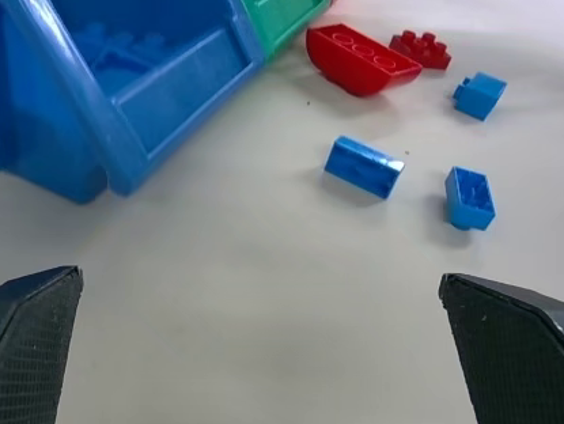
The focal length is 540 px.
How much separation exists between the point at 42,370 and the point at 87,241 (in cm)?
10.5

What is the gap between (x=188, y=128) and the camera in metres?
0.195

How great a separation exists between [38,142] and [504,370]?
0.159 metres

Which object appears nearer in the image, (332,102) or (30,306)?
(30,306)

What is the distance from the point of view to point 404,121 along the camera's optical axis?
1.018ft

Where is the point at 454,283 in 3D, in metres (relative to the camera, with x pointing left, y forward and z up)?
(-0.032, 0.103, -0.013)

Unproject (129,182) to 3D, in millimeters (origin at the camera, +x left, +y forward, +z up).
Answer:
(49, 169, 9)

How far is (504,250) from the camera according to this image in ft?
0.769

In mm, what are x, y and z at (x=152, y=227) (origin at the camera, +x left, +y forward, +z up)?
(47, 190, -6)

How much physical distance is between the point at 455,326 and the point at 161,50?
0.199 m

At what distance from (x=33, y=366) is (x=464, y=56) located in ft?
1.301

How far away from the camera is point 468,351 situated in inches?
3.70

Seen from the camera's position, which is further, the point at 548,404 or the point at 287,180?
the point at 287,180

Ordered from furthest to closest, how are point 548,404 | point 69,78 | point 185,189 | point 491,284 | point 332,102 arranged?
point 332,102 > point 185,189 > point 69,78 > point 491,284 > point 548,404

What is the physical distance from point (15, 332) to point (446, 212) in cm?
21.2

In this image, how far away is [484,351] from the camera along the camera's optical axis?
3.51 inches

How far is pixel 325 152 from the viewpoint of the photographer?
265 millimetres

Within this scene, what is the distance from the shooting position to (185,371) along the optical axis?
0.144 metres

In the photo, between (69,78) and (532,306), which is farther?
(69,78)

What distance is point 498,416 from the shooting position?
83 millimetres

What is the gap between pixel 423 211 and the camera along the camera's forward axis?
0.805 ft

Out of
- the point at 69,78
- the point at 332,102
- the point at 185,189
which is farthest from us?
the point at 332,102
